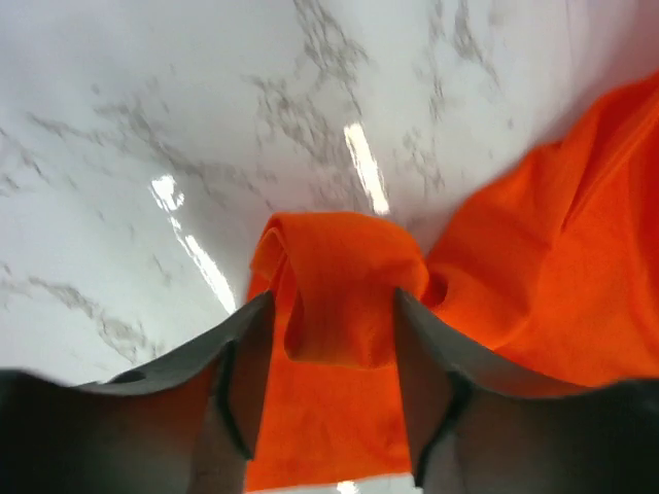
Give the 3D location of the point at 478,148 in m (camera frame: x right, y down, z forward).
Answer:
(0.091, -0.064, 0.256)

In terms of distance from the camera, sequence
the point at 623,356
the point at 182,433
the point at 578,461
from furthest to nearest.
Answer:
the point at 623,356 → the point at 182,433 → the point at 578,461

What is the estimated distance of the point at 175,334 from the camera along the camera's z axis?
0.241 m

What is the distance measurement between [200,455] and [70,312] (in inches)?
7.58

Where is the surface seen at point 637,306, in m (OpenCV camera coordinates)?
(0.237, 0.045, 0.312)

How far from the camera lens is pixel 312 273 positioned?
150 millimetres

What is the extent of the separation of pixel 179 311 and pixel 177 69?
0.432ft

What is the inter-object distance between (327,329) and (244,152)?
116mm

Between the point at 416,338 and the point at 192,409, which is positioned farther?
the point at 416,338

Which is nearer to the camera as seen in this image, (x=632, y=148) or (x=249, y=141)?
(x=249, y=141)

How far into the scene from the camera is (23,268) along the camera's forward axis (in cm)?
20.5

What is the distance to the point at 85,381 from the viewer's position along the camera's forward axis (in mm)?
235

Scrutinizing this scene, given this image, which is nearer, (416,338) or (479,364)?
(479,364)

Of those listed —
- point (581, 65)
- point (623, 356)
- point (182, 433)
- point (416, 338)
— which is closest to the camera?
point (182, 433)

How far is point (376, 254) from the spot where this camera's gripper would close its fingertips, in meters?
0.025

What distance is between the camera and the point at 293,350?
0.485ft

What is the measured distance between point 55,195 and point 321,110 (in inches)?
5.60

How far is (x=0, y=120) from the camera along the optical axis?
7.17 inches

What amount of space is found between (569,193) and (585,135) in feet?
0.128

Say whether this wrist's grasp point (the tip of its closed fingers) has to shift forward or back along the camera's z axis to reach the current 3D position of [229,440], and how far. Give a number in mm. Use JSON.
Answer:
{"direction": "back", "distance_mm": 62}

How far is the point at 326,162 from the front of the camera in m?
0.231

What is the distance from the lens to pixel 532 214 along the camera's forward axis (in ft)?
0.847

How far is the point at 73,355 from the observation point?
0.228 m

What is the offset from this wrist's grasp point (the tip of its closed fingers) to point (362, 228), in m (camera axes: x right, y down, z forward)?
(0.013, -0.027, 0.016)

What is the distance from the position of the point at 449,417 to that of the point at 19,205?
8.65 inches

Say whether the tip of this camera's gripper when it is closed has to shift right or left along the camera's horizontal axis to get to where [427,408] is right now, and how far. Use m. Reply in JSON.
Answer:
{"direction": "right", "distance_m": 0.023}

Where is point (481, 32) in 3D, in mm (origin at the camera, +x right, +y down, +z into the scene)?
(84, -125, 231)
